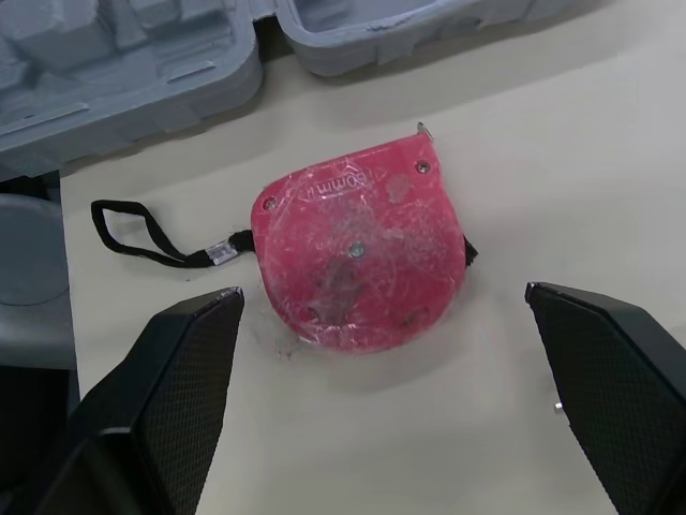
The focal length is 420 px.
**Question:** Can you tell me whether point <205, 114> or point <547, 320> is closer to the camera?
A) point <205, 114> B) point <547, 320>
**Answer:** B)

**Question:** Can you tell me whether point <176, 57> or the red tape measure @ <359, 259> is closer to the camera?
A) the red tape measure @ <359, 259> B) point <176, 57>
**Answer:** A)

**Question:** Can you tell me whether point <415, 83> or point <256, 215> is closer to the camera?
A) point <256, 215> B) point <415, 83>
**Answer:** A)

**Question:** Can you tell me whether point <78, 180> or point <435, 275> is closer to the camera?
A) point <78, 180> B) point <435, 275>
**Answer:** B)

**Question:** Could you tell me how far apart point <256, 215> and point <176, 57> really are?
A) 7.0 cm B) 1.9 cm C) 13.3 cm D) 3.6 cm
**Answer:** A)

